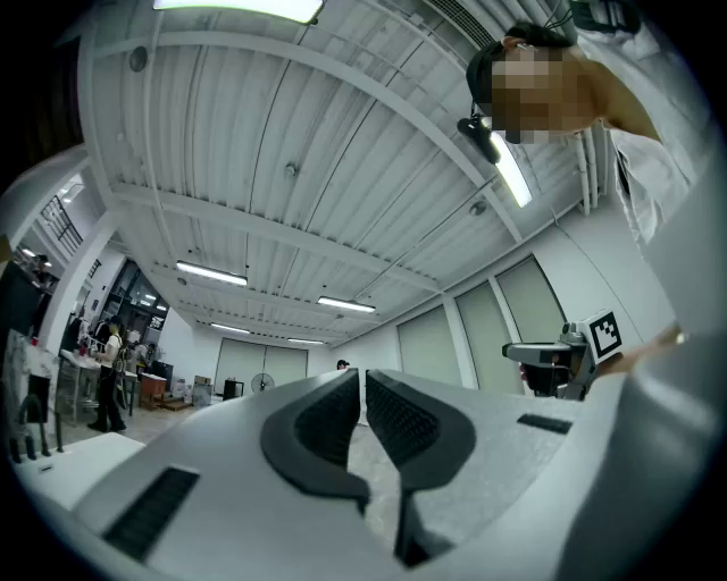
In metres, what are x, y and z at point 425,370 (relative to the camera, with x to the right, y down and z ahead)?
(1.487, 1.889, 3.476)

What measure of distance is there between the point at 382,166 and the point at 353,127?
0.455m

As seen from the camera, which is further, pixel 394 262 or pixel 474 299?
pixel 474 299

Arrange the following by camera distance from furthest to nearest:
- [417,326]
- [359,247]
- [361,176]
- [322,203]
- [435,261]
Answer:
[417,326] > [435,261] > [359,247] > [322,203] > [361,176]

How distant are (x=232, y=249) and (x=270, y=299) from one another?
4.719ft

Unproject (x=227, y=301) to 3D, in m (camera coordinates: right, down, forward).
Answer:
(-3.252, 0.377, 3.669)

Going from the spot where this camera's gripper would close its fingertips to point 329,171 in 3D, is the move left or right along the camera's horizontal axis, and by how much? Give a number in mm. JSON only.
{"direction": "left", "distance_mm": 287}

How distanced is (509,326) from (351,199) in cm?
291.2

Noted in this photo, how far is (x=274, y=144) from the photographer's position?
1.188 metres

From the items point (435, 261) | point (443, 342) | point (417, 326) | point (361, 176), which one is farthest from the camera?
point (417, 326)

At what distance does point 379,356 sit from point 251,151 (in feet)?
16.687

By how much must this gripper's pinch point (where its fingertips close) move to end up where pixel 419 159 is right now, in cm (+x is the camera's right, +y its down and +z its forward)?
(58.5, -129.1, 129.1)

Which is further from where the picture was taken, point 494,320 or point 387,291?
point 387,291

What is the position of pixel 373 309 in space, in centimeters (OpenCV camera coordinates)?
(29.3, 47.2, 348.2)

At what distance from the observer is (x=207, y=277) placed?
2784 mm

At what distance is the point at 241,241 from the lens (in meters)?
2.115

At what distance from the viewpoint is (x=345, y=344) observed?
6526 millimetres

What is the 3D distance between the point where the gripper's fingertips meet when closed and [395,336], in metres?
4.640

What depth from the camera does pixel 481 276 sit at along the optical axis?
2.839 meters

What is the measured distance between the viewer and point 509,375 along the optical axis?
6.849 ft

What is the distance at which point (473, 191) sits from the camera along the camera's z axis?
166.2 cm

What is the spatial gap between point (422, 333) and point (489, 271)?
6.567 feet

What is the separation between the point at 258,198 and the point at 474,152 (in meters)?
2.318

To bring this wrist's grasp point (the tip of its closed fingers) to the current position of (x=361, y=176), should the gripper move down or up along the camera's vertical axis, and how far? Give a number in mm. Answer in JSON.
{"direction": "up", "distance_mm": 1159}

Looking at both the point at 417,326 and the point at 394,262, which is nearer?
the point at 394,262

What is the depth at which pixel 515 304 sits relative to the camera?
229.0cm

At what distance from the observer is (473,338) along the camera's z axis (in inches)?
110.27
